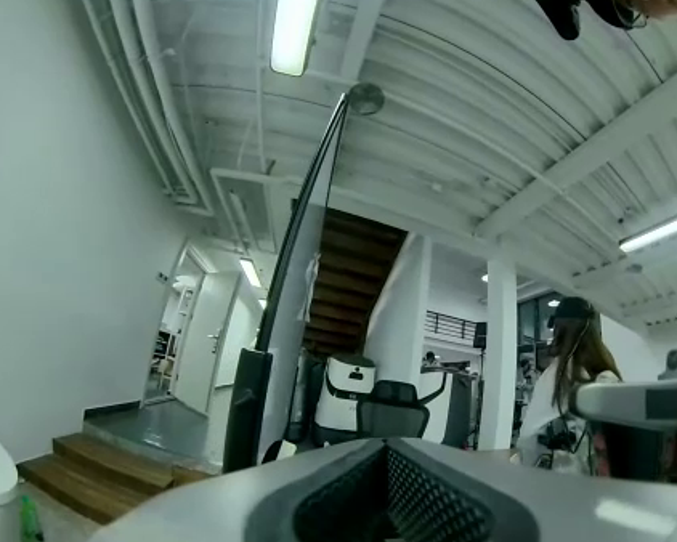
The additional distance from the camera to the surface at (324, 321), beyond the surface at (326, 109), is 1.6 metres.
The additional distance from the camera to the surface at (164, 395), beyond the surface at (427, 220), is 0.6 metres.
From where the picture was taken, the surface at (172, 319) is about 3.2 metres away.
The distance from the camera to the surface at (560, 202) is 1.7 metres.
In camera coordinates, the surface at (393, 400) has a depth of 1.5 metres.
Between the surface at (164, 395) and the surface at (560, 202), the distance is 5.1 metres.
